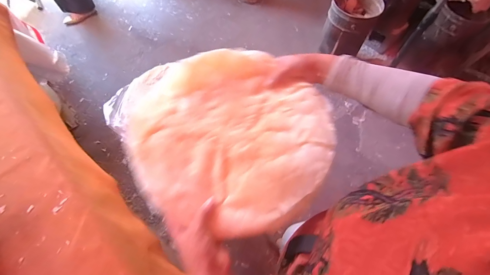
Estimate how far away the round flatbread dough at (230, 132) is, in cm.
44.4
